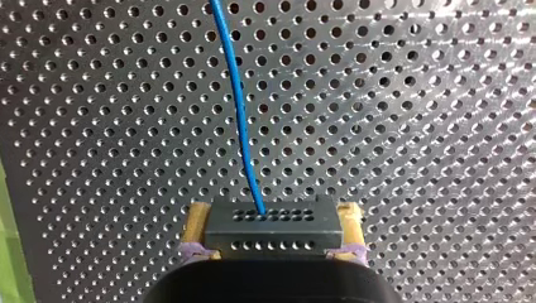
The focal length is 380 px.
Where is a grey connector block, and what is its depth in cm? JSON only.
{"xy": [298, 230], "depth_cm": 10.7}
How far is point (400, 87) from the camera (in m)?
0.310
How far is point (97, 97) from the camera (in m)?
0.328
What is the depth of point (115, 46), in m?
0.310
